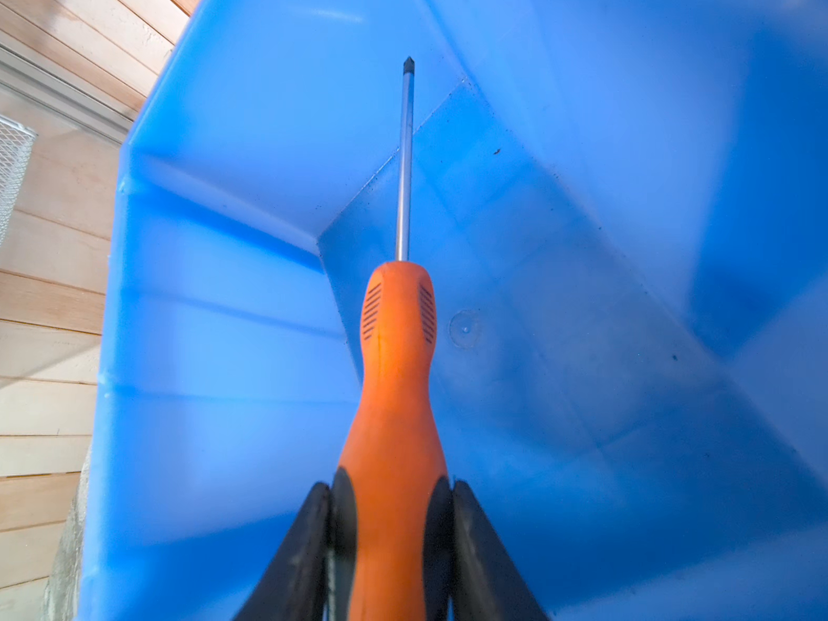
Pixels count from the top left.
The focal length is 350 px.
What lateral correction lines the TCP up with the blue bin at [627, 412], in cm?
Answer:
7.7 centimeters to the right or so.
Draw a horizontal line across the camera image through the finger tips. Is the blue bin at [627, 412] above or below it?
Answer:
In the camera image, the blue bin at [627, 412] is above the finger tips.
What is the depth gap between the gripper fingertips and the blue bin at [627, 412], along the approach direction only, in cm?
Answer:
That'd be 2.2 centimeters.
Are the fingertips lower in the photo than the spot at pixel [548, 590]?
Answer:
No.
